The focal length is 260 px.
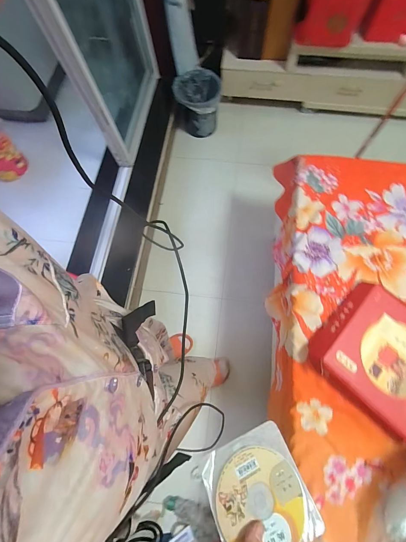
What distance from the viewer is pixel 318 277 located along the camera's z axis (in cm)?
78.0

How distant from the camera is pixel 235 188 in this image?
62.75 inches

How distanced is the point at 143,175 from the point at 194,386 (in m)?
1.43

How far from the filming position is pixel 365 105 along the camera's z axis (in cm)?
150.6

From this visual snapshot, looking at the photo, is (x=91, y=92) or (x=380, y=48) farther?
(x=380, y=48)

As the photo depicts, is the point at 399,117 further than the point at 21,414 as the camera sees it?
Yes

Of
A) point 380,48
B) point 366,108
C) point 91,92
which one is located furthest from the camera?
point 366,108

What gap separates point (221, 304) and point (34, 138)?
4.738 ft

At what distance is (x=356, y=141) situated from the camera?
1.72 metres

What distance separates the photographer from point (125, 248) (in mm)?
1235

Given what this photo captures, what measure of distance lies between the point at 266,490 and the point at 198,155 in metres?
1.61

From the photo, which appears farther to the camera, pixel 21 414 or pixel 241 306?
pixel 241 306

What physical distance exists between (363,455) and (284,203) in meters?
0.79

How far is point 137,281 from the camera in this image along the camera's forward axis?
1.27 metres

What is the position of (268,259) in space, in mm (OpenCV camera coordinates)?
(430, -86, 1693)

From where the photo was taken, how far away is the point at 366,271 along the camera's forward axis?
0.76 metres

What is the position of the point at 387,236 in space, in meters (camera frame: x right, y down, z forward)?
(0.576, -0.112, 0.785)

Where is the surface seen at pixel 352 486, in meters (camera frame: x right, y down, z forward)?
(0.345, 0.489, 0.637)

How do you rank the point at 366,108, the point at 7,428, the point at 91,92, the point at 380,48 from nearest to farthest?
the point at 7,428, the point at 91,92, the point at 380,48, the point at 366,108

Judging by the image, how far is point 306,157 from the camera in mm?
883

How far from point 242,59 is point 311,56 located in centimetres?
39.4

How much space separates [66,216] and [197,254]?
0.88m

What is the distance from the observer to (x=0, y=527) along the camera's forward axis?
5.88 inches
